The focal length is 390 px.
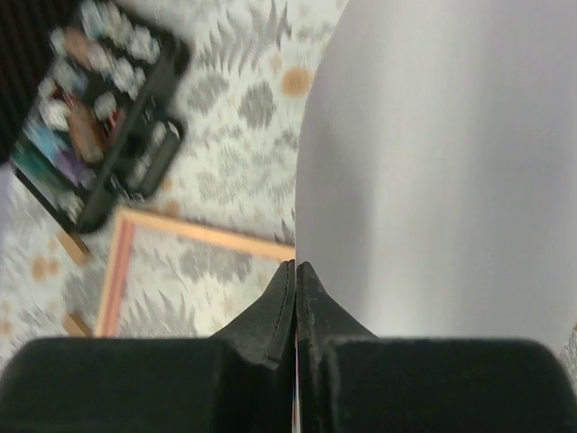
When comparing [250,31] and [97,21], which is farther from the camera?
[97,21]

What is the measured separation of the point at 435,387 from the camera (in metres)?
0.030

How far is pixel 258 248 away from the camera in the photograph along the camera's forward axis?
19.33 inches

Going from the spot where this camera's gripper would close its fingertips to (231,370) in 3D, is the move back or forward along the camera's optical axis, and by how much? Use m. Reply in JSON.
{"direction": "back", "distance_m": 0.114}

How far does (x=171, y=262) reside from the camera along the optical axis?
56.1cm

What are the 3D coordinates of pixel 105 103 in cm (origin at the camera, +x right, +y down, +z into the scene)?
(-26.7, -16.6, 57.6)

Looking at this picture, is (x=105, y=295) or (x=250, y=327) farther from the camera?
(x=105, y=295)

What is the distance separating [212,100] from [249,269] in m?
0.244

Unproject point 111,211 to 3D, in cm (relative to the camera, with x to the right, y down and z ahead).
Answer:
(-27.5, -0.8, 61.1)

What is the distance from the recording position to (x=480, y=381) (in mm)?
31

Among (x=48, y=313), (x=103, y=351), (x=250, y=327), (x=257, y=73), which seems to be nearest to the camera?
(x=103, y=351)

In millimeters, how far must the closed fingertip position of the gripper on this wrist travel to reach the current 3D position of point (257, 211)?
359

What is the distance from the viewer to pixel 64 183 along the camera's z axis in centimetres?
59.8

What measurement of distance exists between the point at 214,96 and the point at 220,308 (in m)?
0.293

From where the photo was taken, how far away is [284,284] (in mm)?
114

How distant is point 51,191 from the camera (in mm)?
593

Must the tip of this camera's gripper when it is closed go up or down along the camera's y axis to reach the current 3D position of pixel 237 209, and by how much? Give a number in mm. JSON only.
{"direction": "up", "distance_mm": 29}

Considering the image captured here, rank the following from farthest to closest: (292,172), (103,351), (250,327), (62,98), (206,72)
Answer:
1. (62,98)
2. (206,72)
3. (292,172)
4. (250,327)
5. (103,351)

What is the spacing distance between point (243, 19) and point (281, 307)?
537mm

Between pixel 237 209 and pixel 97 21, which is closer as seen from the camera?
pixel 237 209

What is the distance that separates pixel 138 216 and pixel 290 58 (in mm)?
314

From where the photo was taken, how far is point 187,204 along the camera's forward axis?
55.7 cm

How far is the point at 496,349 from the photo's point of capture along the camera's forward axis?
1.29 inches

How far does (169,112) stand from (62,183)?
19.7cm

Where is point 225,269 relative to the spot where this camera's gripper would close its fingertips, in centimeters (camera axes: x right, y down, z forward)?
(-8.6, 5.0, 37.0)

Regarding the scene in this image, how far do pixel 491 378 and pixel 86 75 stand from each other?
694mm

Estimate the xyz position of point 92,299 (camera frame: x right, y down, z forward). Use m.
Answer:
(-0.315, 0.134, 0.630)
